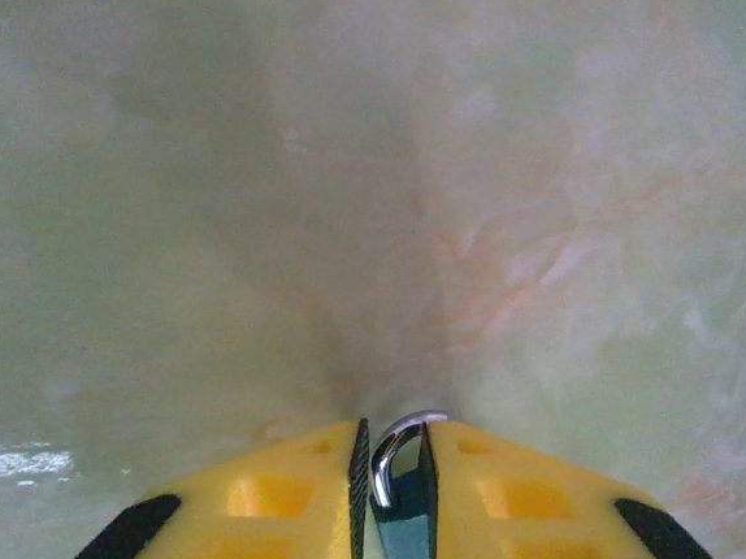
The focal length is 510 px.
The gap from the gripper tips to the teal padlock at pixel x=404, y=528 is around 0.023m.
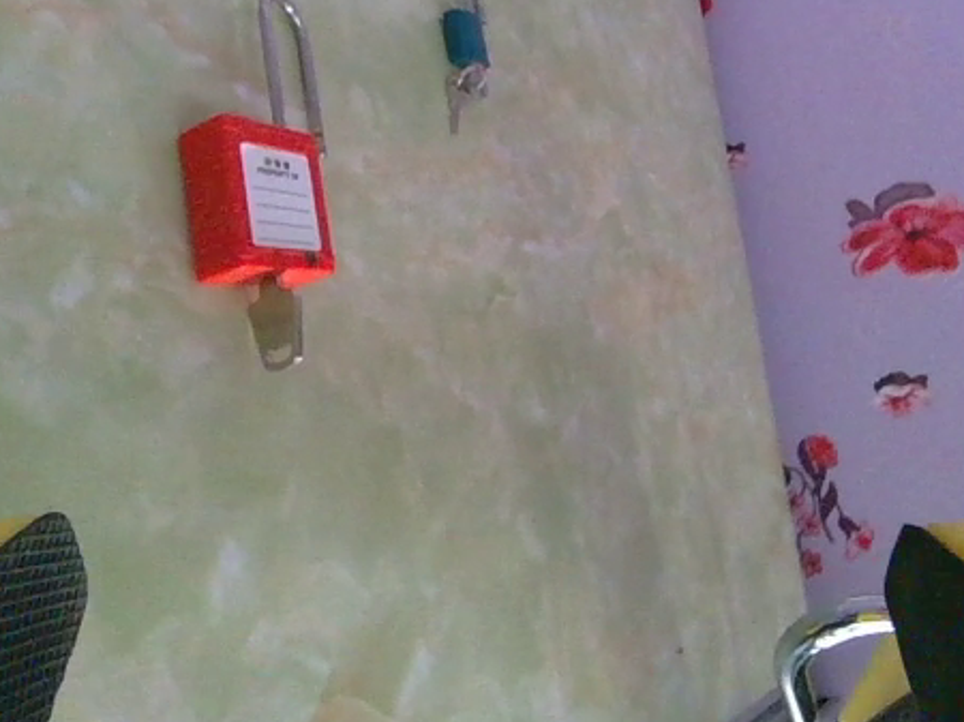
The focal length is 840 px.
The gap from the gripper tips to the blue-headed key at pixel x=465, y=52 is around 0.316m.
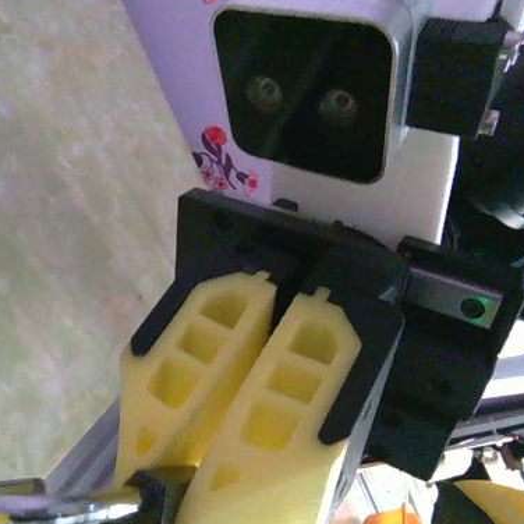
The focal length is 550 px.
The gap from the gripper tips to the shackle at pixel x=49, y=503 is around 0.027m.
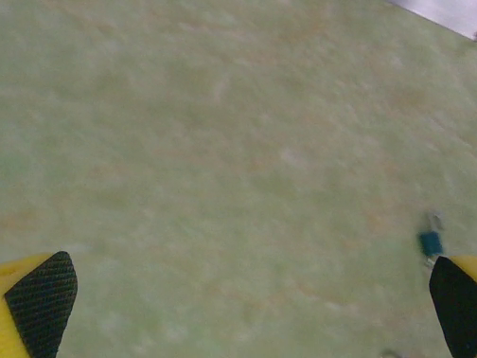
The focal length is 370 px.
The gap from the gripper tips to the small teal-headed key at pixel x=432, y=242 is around 0.382m.
